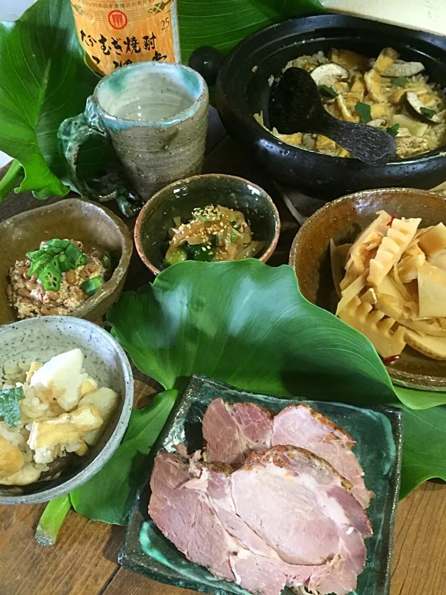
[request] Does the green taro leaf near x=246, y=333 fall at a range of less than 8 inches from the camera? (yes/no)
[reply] No.
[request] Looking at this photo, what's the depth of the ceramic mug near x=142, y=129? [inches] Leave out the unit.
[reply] 19.7
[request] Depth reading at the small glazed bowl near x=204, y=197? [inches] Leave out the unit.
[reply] 21.4
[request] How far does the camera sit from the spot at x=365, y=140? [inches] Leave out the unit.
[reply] 19.9
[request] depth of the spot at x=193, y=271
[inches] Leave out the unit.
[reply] 18.5
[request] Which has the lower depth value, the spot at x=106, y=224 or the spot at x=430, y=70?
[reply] spot at x=106, y=224
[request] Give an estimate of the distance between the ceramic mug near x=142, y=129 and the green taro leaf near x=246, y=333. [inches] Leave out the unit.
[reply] 6.4
